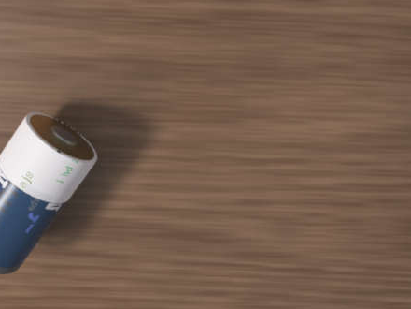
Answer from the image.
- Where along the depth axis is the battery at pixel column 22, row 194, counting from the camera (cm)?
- I'd estimate 19.8 cm.
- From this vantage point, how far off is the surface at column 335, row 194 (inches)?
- Its depth is about 9.4 in.
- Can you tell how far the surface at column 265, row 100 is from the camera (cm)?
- Close to 22.4 cm.
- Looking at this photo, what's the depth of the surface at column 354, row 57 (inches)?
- I'd say 8.7 in.
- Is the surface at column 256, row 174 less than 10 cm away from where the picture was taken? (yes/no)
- no
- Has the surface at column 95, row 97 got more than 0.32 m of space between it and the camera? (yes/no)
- no
